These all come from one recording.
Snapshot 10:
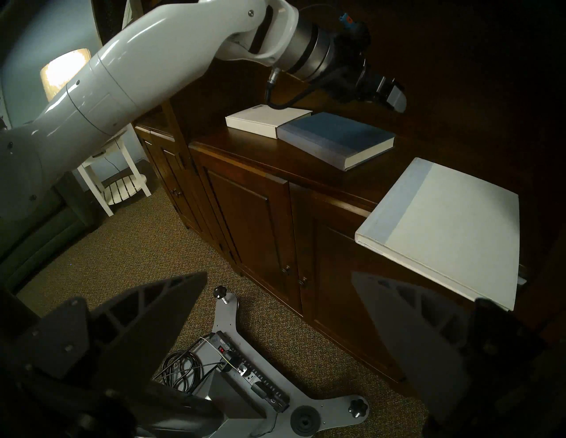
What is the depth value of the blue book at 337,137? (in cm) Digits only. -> 45.9
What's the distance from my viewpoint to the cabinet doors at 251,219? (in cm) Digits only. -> 64.2
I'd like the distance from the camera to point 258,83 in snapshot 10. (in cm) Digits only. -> 70.7
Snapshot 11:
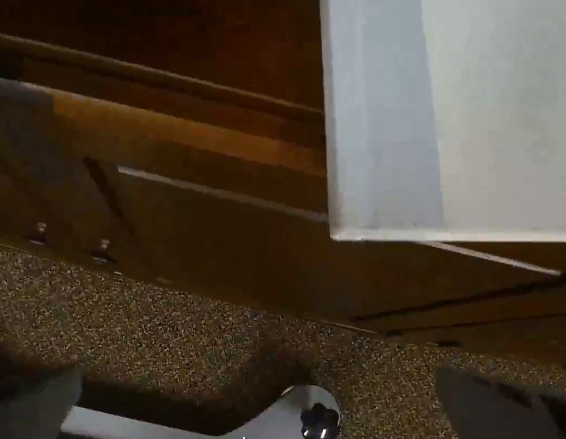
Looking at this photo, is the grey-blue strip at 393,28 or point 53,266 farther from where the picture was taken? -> point 53,266
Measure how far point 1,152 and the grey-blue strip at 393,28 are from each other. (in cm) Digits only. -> 22.6
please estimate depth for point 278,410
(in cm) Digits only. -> 82.9
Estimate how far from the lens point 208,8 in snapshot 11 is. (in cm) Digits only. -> 21.9
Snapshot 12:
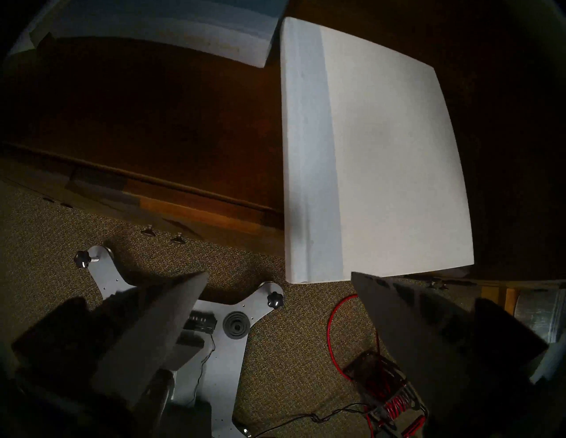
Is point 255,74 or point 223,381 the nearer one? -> point 255,74
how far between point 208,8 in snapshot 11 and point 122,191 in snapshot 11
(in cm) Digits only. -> 14.2
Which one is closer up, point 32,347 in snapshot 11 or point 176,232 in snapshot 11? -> point 176,232 in snapshot 11
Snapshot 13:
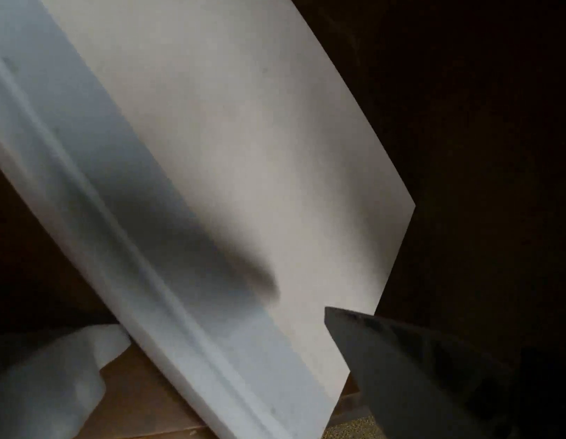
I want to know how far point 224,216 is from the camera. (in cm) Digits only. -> 11.6
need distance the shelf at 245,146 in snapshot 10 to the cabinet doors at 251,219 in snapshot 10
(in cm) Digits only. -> 21.4
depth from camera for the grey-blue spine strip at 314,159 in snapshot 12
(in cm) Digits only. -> 16.2
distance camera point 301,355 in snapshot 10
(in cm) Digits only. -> 84.2
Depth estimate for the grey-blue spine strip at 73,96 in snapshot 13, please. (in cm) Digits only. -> 8.5
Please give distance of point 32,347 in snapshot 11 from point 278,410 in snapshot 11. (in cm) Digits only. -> 43.8
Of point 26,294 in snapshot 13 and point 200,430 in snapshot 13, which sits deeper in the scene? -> point 200,430 in snapshot 13
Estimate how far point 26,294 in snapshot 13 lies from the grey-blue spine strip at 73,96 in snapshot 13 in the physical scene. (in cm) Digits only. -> 6.0
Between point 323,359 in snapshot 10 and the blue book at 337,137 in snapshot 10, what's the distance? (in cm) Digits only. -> 83.7
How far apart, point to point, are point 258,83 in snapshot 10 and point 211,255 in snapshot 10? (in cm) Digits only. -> 98.4
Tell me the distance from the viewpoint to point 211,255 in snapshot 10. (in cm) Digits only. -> 130.9
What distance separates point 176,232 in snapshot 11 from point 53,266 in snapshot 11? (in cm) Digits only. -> 61.4
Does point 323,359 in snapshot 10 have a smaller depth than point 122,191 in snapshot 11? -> No
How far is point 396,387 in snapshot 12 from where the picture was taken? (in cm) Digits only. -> 70.4
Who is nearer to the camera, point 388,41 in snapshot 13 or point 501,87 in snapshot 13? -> point 501,87 in snapshot 13
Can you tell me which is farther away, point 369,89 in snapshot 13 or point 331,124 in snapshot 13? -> point 369,89 in snapshot 13
